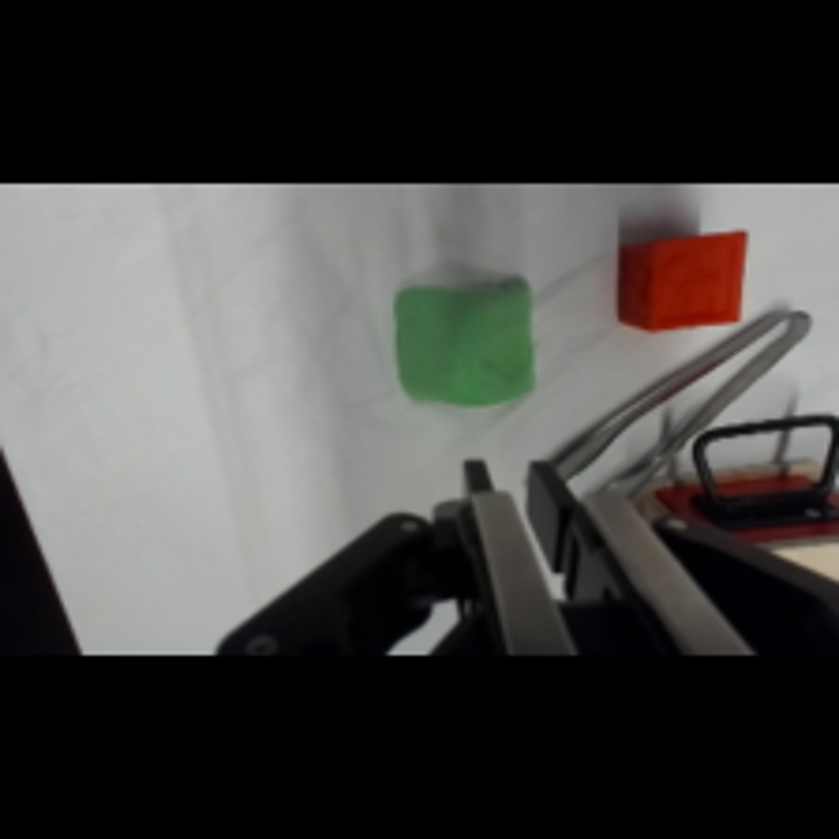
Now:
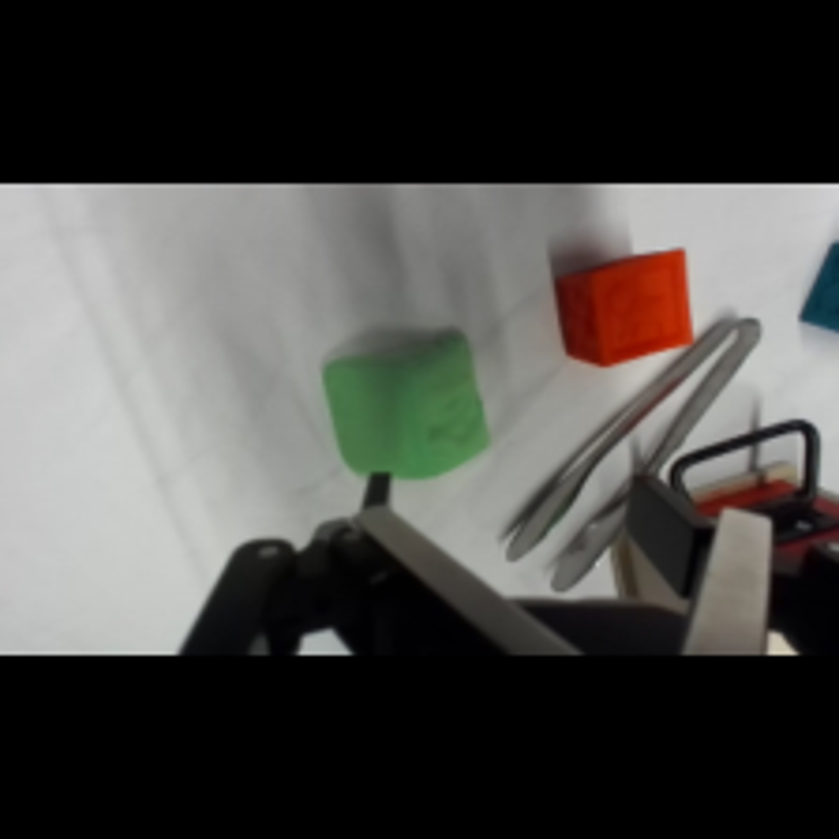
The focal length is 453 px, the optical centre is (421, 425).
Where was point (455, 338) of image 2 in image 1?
[519, 286]
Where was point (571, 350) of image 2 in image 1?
[623, 315]
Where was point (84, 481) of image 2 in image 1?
[181, 363]
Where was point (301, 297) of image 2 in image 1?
[389, 230]
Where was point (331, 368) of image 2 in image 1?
[403, 296]
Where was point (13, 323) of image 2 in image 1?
[147, 217]
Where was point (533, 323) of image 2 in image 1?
[593, 286]
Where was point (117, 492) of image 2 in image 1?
[207, 377]
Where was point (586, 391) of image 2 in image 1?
[630, 357]
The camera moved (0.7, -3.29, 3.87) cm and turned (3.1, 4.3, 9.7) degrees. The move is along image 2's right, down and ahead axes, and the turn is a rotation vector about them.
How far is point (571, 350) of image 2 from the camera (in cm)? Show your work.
In image 1: (623, 315)
Lens distortion: small
With the camera's turn undone = (623, 315) rotated by (-3.1, -4.3, -9.7) degrees = (563, 315)
Parallax in y = 315 - 350 = -35 px
Pixels from centre = 315 - 425 = -110 px
Depth = (focal length * move down - pixels from centre * move ahead) / parallax = (453 * (-3.29) - (-110) * 3.87) / (-35) = (-1490.37 - (-425.7)) / (-35) = -1064.67 / (-35) = 30.4 cm
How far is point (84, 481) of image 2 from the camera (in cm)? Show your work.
In image 1: (181, 363)
Lens distortion: small
With the camera's turn undone = (181, 363) rotated by (-3.1, -4.3, -9.7) degrees = (131, 431)
Parallax in y = 431 - 481 = -50 px
Pixels from centre = 431 - 425 = 6 px
Depth = (focal length * move down - pixels from centre * move ahead) / parallax = (453 * (-3.29) - 6 * 3.87) / (-50) = (-1490.37 - 23.22) / (-50) = -1513.59 / (-50) = 30.3 cm
